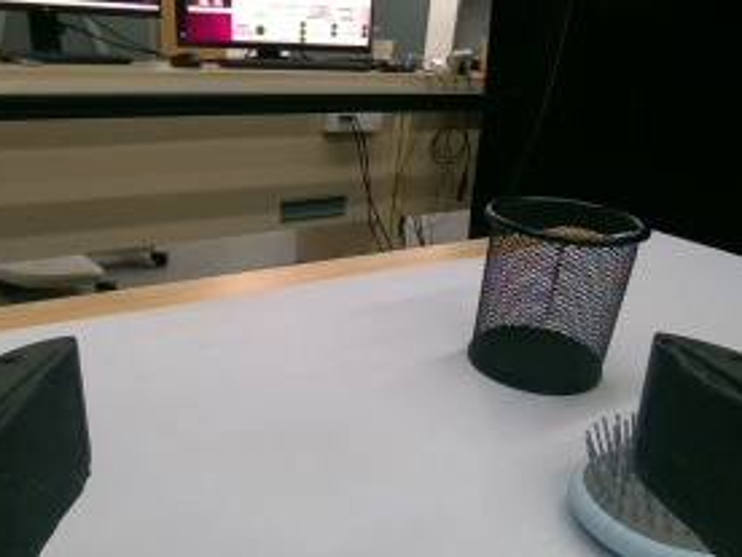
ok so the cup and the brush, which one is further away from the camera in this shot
the cup
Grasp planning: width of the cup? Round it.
0.08 m
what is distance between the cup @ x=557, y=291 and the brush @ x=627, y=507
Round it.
0.12 m
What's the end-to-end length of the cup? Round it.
0.13 m
